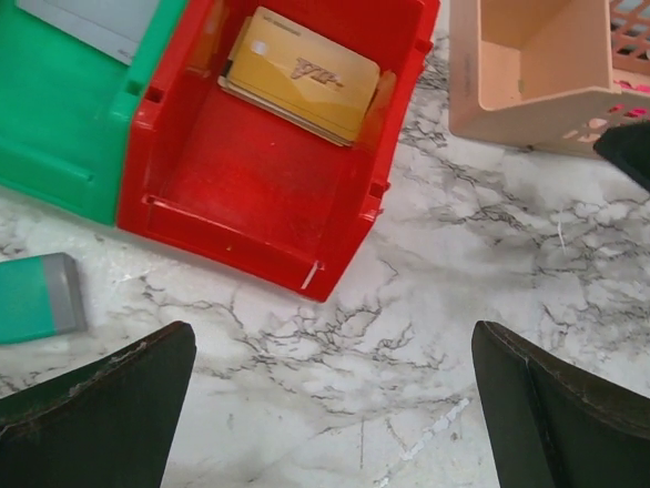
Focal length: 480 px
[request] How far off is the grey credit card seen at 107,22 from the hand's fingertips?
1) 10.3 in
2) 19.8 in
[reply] 1)
